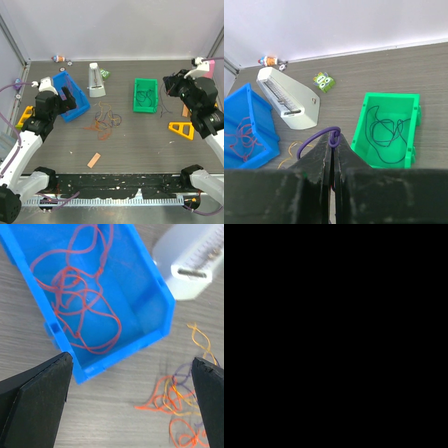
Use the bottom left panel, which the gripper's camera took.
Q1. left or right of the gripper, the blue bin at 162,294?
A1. right

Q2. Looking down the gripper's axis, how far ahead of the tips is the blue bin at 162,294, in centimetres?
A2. 12.5

